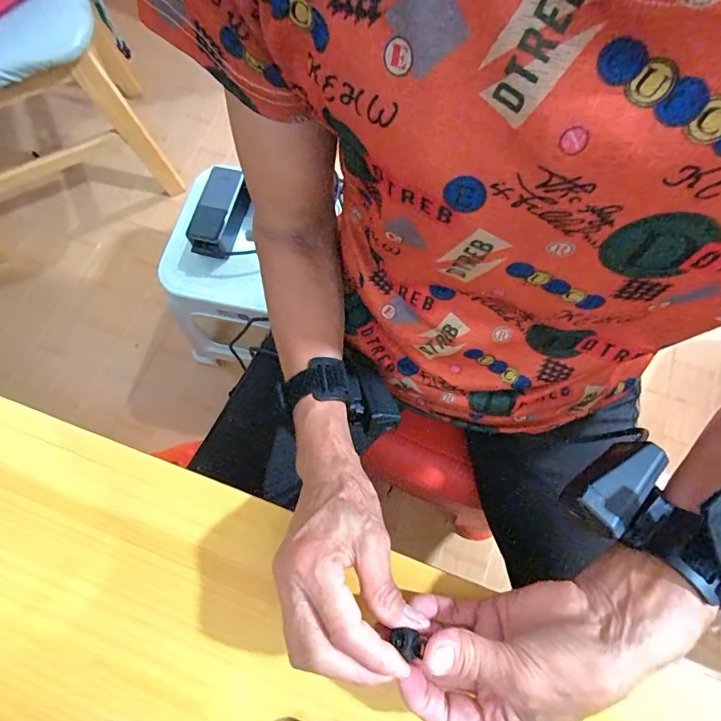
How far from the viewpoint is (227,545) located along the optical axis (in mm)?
303

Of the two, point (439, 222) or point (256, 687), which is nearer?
point (439, 222)

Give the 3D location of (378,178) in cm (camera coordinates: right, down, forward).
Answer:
(0.9, -9.0, 21.4)

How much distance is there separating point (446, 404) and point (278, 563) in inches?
7.27

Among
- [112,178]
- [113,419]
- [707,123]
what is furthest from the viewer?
[112,178]

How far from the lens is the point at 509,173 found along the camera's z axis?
0.174 meters

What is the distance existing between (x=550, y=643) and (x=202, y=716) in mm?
220

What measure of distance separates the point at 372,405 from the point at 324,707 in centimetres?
20.3

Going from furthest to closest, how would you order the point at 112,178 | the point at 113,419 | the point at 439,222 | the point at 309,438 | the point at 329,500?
the point at 112,178
the point at 113,419
the point at 309,438
the point at 329,500
the point at 439,222

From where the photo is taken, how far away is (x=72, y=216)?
2.802ft

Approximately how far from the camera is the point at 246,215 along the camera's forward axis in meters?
0.646

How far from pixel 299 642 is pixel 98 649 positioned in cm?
15.1

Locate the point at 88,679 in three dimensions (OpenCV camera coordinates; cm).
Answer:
(-17.5, 20.5, 27.8)

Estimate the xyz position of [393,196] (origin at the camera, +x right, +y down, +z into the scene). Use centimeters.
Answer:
(1.6, -8.1, 21.3)

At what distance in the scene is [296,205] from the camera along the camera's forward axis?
31.5 centimetres

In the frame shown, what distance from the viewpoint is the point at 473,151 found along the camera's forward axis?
0.566 feet

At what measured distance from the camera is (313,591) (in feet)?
0.765

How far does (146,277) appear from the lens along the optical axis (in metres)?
0.860

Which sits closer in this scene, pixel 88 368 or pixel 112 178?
pixel 88 368

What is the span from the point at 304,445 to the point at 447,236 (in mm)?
175

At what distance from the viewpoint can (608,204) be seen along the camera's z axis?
0.559 feet

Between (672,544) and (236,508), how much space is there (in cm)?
27.3

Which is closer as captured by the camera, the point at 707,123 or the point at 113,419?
the point at 707,123
